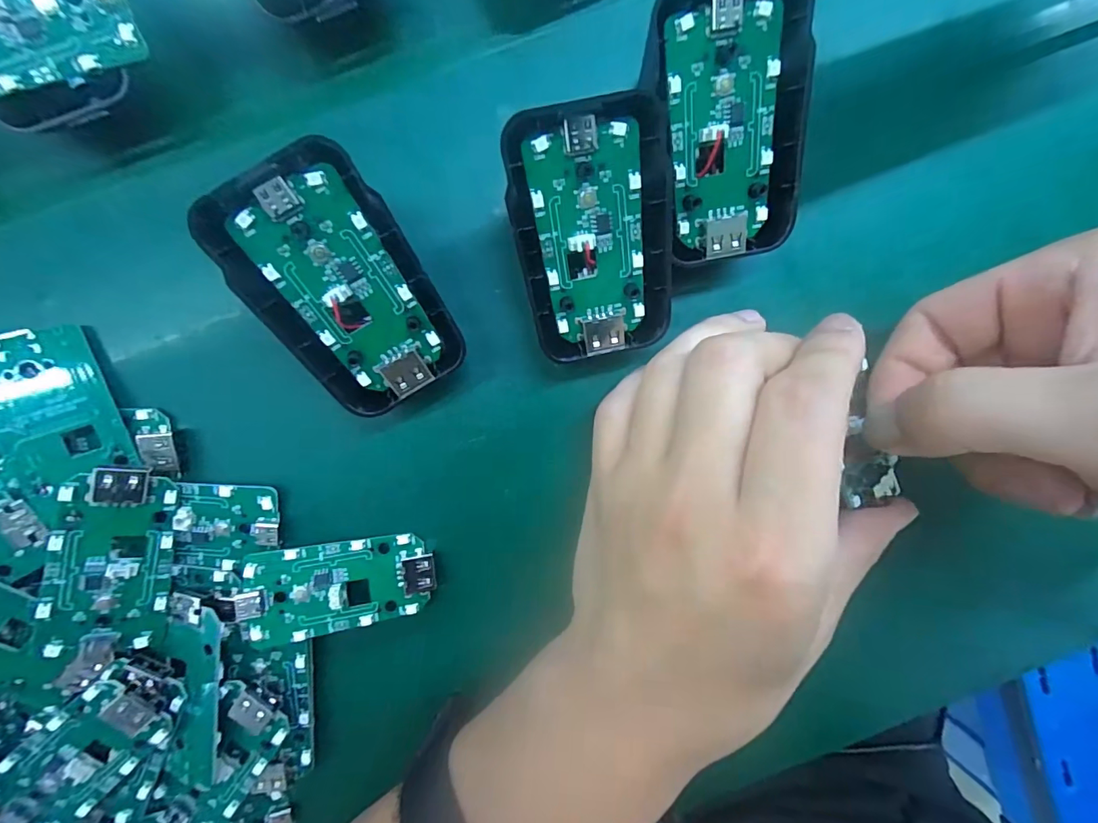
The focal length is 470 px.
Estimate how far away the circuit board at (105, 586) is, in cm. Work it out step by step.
Endpoints: (93, 470), (93, 685)
Physical size ≈ 7.0 cm
Apparent size = 685 - 470 = 215 px
Depth = focal length × physical size / apparent size = 470 × 7.0 / 215 = 15.3 cm
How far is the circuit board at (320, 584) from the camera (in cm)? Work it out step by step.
Endpoints: (230, 606), (436, 567)
Physical size ≈ 7.3 cm
Apparent size = √((436 - 230)² + (606 - 567)²) = 210 px
Depth = focal length × physical size / apparent size = 470 × 7.3 / 210 = 16.3 cm
